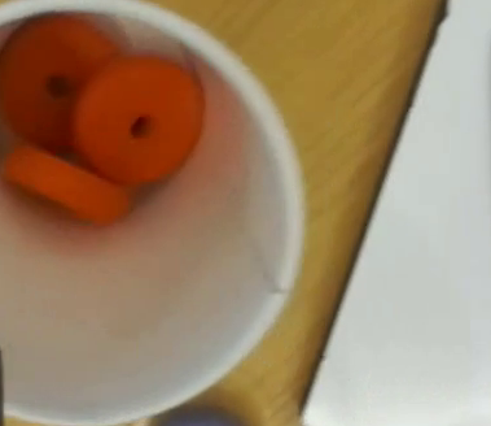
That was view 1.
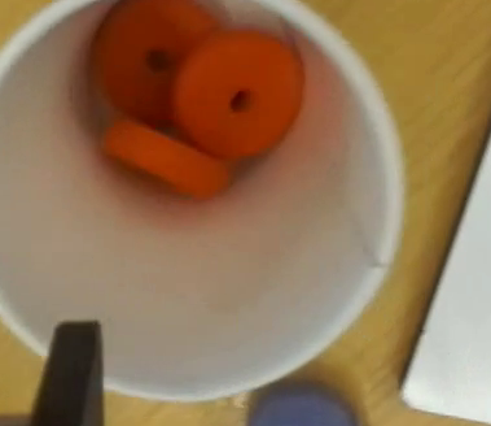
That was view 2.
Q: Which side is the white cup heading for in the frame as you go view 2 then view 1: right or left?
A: Left.
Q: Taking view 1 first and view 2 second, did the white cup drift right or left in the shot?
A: Right.
